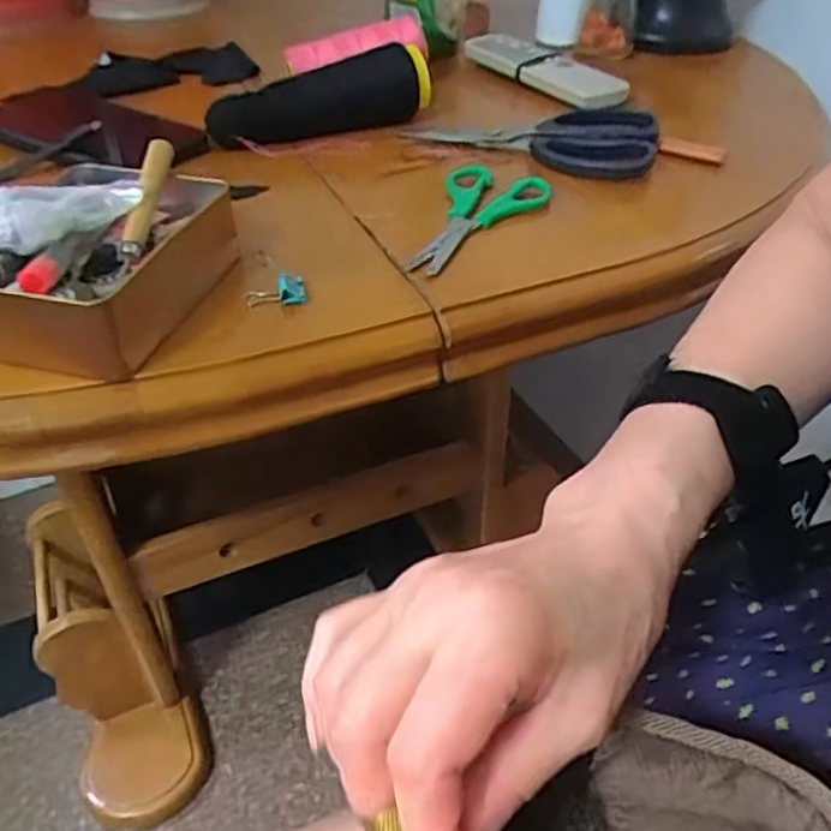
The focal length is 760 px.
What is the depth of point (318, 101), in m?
0.516
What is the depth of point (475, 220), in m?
0.425
